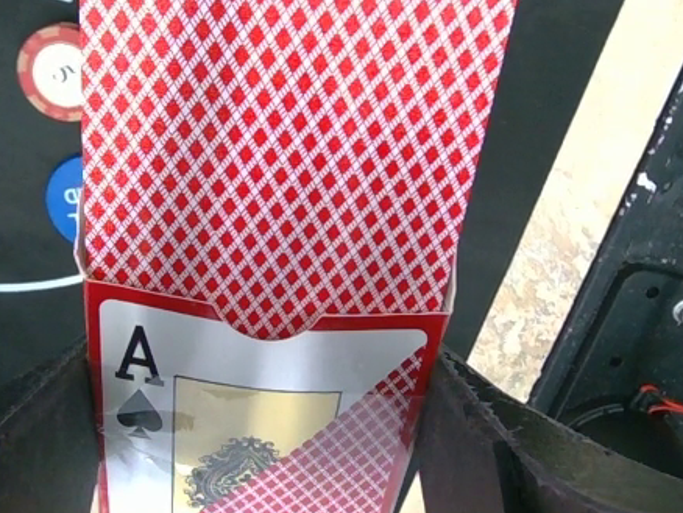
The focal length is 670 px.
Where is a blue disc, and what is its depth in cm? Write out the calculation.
Pixel: (58, 214)
Opposite edges: (59, 233), (66, 160)
Apparent size = √((66 - 59)² + (233 - 160)²) = 73 px
True size ≈ 3.6 cm
Distance = focal length · true size / apparent size = 670 · 3.6 / 73 = 33.0 cm
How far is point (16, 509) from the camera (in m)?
0.092
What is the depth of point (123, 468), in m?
0.135
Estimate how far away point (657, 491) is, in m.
0.070
